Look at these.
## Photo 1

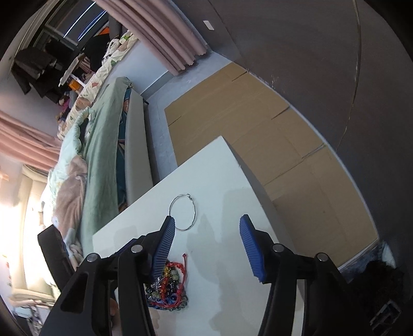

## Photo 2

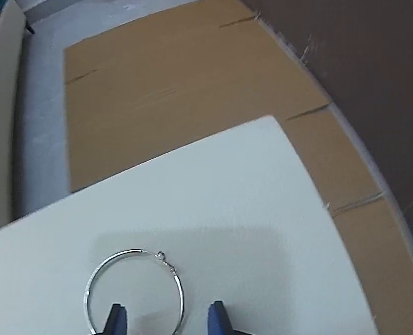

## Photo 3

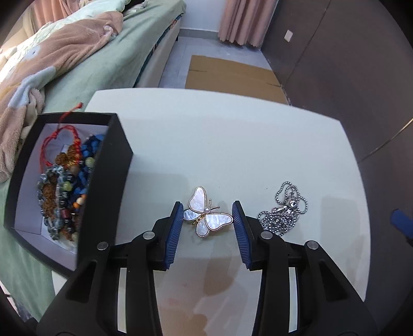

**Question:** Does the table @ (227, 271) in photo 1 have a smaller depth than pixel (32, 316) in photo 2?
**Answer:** no

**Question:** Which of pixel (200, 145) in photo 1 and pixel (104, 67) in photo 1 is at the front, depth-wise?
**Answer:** pixel (200, 145) in photo 1

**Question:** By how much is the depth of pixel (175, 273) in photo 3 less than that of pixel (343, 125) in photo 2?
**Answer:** 23.4 inches

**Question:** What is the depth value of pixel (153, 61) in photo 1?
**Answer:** 46.2 inches

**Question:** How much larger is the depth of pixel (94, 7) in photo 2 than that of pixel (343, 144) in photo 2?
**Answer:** 21.8 inches

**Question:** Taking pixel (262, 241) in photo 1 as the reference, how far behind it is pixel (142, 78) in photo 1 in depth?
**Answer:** 47.2 inches

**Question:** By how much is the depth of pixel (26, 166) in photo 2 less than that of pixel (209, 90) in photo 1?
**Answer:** 8.4 inches

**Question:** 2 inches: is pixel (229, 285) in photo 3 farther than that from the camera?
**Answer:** yes

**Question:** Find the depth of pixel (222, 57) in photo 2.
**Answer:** 34.7 inches

